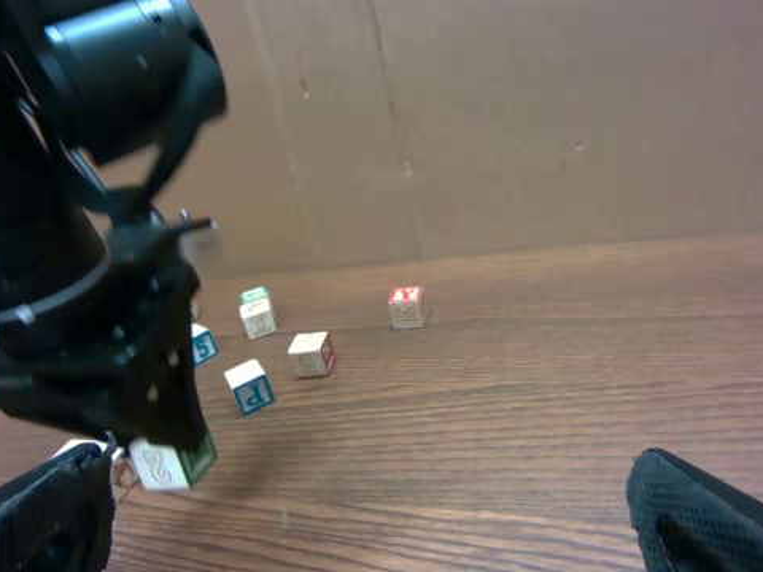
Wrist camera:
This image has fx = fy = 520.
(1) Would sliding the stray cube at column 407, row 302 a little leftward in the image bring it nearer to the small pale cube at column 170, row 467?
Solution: yes
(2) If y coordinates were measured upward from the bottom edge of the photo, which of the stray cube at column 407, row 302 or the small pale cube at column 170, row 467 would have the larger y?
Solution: the stray cube
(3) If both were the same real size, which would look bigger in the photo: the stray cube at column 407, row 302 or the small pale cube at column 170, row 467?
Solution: the small pale cube
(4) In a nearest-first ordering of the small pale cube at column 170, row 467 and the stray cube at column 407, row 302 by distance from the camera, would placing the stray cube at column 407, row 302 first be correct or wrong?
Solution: wrong
